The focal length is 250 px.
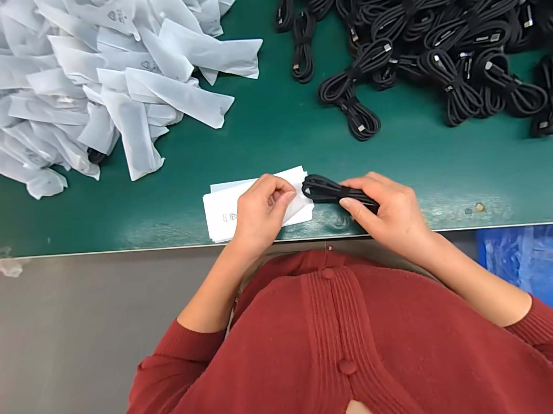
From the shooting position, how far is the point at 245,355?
0.693 ft

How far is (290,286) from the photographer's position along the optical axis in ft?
0.831

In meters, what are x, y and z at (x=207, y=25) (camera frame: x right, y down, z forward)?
(-0.117, -0.309, 0.424)

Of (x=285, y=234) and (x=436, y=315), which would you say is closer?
(x=436, y=315)

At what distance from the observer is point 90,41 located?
0.377m

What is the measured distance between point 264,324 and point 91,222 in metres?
0.401

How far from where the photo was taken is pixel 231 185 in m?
0.424

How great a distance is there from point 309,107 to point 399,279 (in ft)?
0.971

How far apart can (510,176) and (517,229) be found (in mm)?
653

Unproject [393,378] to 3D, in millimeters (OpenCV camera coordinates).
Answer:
(83, 122, 176)

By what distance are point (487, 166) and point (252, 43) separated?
15.86 inches

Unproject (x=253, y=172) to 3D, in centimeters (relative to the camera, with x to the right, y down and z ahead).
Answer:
(-3.9, -5.9, 42.7)

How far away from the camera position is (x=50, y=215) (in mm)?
447

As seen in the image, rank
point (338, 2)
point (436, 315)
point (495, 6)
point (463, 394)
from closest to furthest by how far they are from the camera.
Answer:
point (463, 394) < point (436, 315) < point (495, 6) < point (338, 2)

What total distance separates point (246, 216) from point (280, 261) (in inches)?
5.32

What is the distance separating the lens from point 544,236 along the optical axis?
1025 millimetres

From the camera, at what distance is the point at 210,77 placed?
16.93 inches

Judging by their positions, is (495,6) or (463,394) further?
(495,6)

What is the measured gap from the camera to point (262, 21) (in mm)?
438

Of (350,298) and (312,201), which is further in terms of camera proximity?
(312,201)

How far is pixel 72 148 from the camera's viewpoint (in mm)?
428

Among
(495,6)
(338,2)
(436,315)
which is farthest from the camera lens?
(338,2)

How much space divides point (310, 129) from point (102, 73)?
1.068 feet
